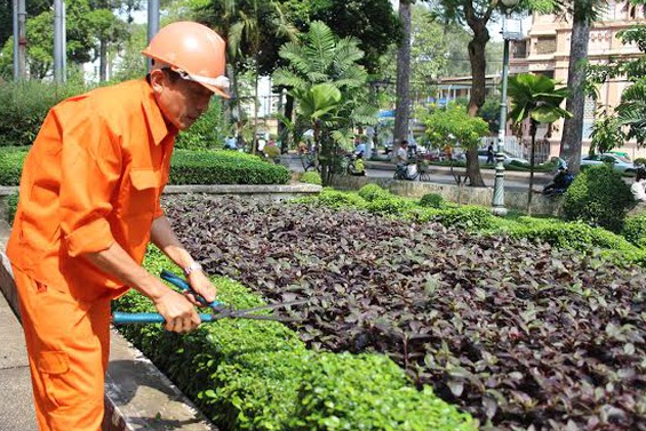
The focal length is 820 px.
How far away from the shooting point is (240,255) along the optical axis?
18.1ft

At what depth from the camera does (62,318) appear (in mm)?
2712

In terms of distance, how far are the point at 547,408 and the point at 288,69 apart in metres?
21.9

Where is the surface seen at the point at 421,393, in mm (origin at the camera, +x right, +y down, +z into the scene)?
(310, 563, 2595)

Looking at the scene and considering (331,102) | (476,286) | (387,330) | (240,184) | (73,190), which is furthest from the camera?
(331,102)

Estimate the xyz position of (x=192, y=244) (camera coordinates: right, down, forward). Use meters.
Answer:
(-0.96, 0.21, 6.00)

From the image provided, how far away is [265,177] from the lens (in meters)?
11.4

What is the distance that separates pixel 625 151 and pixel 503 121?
115ft

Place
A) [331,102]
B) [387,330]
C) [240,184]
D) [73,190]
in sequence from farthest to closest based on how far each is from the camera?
1. [331,102]
2. [240,184]
3. [387,330]
4. [73,190]

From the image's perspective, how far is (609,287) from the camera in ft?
14.1

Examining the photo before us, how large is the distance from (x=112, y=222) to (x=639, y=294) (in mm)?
2595

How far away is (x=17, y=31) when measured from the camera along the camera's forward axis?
22.1 metres

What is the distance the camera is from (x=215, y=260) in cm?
532

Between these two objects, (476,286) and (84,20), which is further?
(84,20)

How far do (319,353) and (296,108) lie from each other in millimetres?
17181

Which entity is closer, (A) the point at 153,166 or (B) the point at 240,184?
(A) the point at 153,166

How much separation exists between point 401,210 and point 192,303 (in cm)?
662

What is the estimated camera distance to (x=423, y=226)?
7.10m

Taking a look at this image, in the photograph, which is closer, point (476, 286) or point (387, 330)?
point (387, 330)

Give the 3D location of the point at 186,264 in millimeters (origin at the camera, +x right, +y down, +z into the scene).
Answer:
(-530, 191, 3163)

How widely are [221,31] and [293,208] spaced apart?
20251mm

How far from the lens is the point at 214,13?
2799 centimetres

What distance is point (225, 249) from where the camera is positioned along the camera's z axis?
5.83 m
